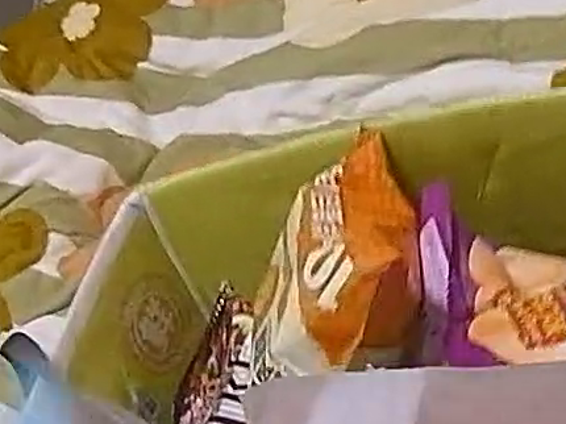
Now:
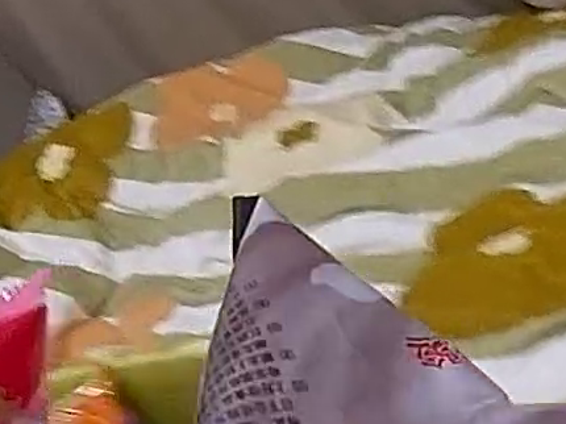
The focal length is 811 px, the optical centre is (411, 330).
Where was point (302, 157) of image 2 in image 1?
[381, 7]
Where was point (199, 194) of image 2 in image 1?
[257, 48]
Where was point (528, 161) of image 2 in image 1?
out of view
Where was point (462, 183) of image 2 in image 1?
out of view
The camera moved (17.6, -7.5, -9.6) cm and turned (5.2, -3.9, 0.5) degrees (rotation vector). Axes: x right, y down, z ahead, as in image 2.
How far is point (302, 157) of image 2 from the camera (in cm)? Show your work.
Match in image 1: (381, 7)
Lens distortion: too large to triangulate
Depth ≈ 108.0 cm
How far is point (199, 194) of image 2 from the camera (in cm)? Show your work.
Match in image 1: (257, 48)
Lens distortion: too large to triangulate
Depth ≈ 115.9 cm
